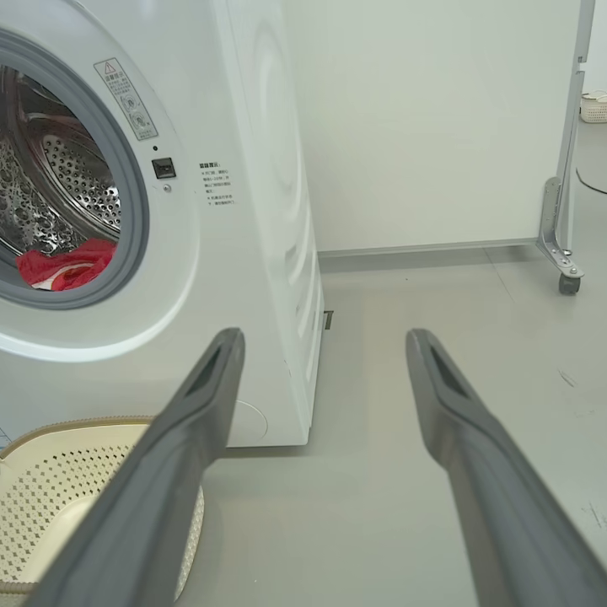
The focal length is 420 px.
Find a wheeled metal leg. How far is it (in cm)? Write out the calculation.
Position in the image: (550, 247)
Edge pixels: (543, 192), (569, 294)
Size in pixels = √((569 − 543)² + (294 − 192)²) = 105 px
Actual size ≈ 25.5 cm
Distance from the camera = focal length × actual size / size in pixels = 420 × 25.5 / 105 = 102.0 cm
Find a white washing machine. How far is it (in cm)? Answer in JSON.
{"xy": [14, 127], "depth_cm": 75.0}
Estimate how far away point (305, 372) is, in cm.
67.2
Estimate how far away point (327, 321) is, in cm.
101.6
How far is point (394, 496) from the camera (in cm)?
60.7
